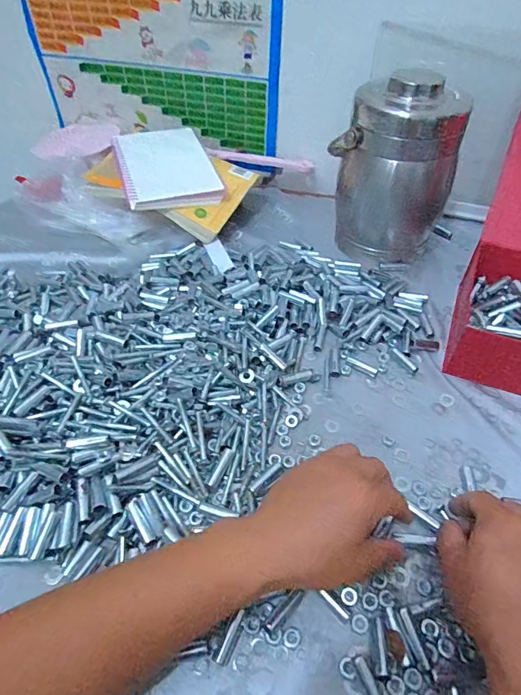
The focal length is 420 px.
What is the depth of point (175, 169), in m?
0.683
